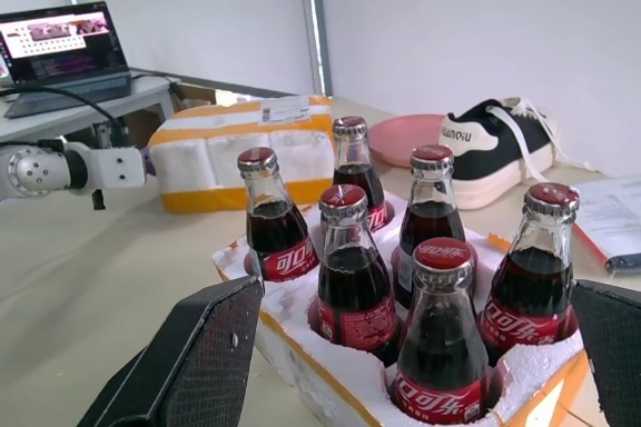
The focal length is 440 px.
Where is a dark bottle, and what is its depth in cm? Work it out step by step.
Pixel: (528, 310)
Endpoints: (528, 343), (531, 186)
Span in pixels = sqrt((531 - 528)^2 + (343 - 186)^2) = 157 px
Physical span: about 9.1 cm
Distance = focal length * physical span / span in pixels = 440 * 9.1 / 157 = 25.5 cm
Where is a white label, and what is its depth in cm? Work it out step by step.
Pixel: (280, 110)
Endpoints: (261, 112), (308, 108)
Span in pixels = sqrt((308 - 261)^2 + (112 - 108)^2) = 47 px
Physical span: about 6.8 cm
Distance = focal length * physical span / span in pixels = 440 * 6.8 / 47 = 63.7 cm
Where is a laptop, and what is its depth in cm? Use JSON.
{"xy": [65, 47], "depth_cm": 144.5}
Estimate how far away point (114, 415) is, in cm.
5.6
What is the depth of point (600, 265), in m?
0.425
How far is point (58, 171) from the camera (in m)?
0.478
